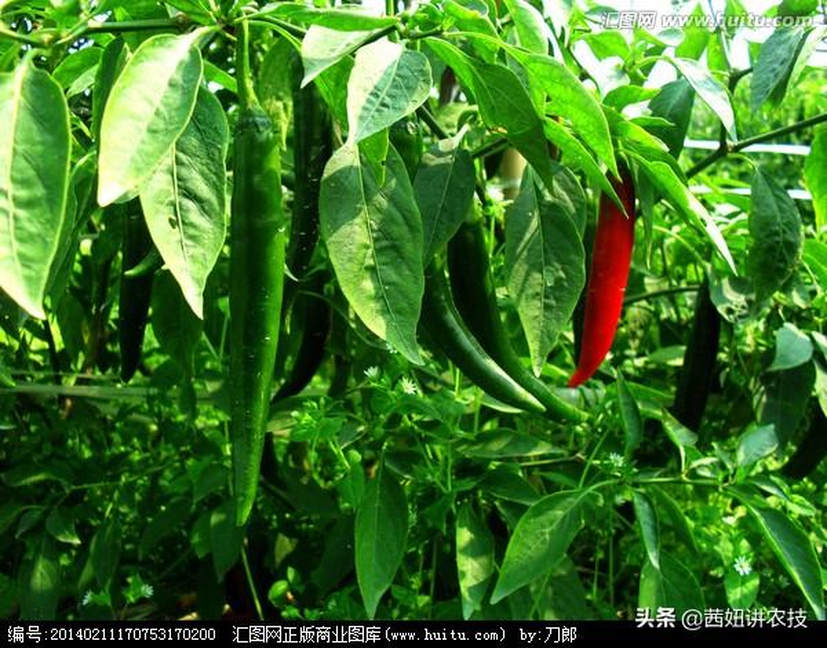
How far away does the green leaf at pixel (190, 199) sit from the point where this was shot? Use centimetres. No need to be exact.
64
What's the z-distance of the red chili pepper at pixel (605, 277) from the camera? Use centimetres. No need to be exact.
87
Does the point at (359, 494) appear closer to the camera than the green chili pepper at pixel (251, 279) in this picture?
no
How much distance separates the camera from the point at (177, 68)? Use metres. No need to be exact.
0.62
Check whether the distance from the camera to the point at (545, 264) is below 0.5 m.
no
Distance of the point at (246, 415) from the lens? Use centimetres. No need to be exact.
70
